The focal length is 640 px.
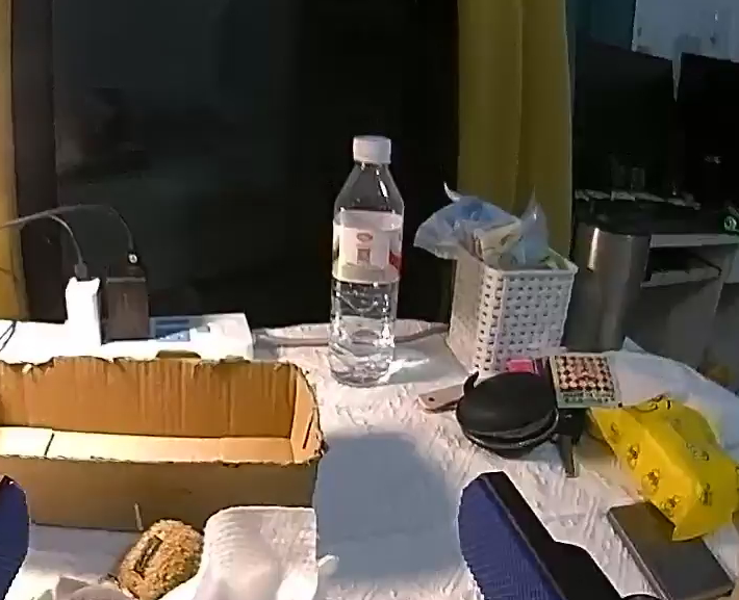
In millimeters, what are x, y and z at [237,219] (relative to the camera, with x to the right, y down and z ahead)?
(-224, -138, 1078)

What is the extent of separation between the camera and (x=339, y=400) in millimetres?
572

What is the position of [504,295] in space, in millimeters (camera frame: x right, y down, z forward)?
(127, -4, 594)

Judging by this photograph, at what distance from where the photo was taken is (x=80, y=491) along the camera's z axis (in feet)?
1.167

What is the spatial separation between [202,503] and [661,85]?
5.843 feet

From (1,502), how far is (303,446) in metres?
0.353

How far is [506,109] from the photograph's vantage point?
109.5 centimetres

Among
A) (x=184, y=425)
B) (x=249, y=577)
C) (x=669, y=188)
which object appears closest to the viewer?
(x=249, y=577)

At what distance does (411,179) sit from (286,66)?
32.6cm

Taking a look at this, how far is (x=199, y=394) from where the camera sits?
480mm

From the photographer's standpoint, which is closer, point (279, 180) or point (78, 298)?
point (78, 298)

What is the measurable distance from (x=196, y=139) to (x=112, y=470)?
74.8cm

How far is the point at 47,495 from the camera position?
0.354m

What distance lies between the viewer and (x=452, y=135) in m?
1.171

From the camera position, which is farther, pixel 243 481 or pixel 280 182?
pixel 280 182

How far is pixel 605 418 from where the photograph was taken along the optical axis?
0.506m

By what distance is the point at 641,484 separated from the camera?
1.522 ft

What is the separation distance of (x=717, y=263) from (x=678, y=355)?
280mm

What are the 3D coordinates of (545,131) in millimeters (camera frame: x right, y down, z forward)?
(344, -315, 1162)

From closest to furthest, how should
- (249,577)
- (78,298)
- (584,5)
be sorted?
1. (249,577)
2. (78,298)
3. (584,5)

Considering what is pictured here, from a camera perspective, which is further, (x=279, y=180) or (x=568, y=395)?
(x=279, y=180)

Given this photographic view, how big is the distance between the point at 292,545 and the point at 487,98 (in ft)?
3.123

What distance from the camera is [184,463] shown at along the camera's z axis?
35.5cm
